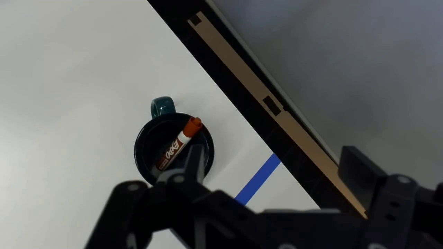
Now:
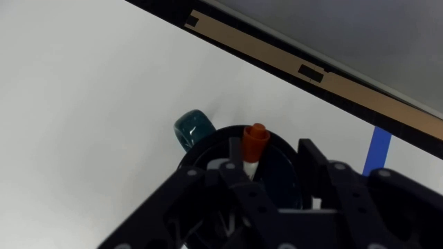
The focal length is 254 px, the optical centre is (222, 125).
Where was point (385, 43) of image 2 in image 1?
[331, 106]
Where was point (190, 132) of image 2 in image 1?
[161, 108]
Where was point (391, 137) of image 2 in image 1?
[279, 165]
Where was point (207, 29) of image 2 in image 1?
[205, 34]
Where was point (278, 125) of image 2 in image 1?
[215, 127]
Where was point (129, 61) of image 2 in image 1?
[139, 47]
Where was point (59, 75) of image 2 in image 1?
[89, 37]
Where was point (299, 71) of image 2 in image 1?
[263, 100]
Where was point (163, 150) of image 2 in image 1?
[137, 112]
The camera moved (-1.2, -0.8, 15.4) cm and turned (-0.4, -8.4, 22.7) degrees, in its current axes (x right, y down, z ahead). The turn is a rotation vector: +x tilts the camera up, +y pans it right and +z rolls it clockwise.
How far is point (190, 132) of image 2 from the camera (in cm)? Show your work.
Match in image 1: (161, 108)
Lens distortion: small
Without the rotation = (161, 108) rotated by (0.4, 8.4, -22.7) degrees = (196, 124)
Shift in y = 124 − 132 = -8 px, too small to triangulate
Estimated depth ≈ 21.0 cm
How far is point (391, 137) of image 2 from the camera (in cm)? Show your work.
Match in image 1: (279, 165)
Lens distortion: small
Without the rotation = (279, 165) rotated by (0.4, 8.4, -22.7) degrees = (330, 131)
Shift in x = 330 − 391 = -61 px
Pixels from centre = 330 − 222 = 108 px
Depth = (focal length × move right − pixels from centre × move ahead) / shift = (254 × (-1.2) − 108 × 15.4) / (-61) = (-304.8 − 1663.2) / (-61) = -1968 / (-61) = 32.3 cm
